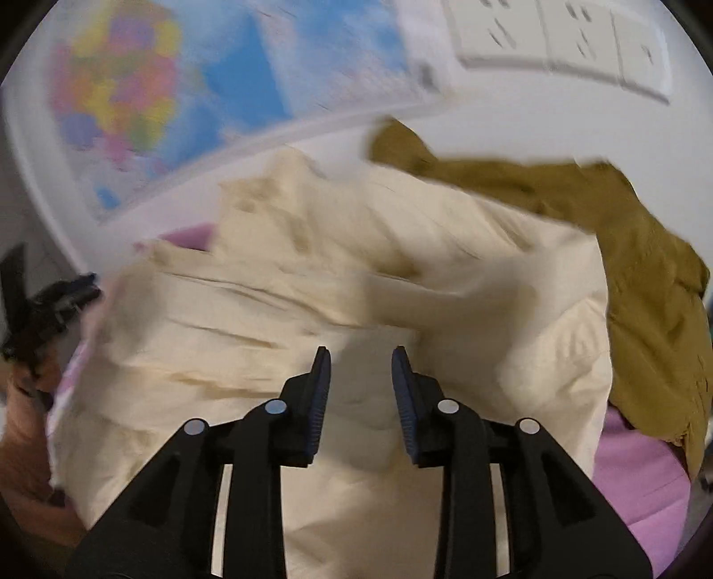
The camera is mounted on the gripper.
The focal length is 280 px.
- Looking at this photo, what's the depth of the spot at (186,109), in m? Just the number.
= 0.265
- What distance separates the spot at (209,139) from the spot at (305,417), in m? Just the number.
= 0.363
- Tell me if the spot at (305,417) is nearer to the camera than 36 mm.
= no
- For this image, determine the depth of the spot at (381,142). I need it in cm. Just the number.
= 22.9
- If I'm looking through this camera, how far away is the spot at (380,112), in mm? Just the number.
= 214
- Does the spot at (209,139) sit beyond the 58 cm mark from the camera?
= no
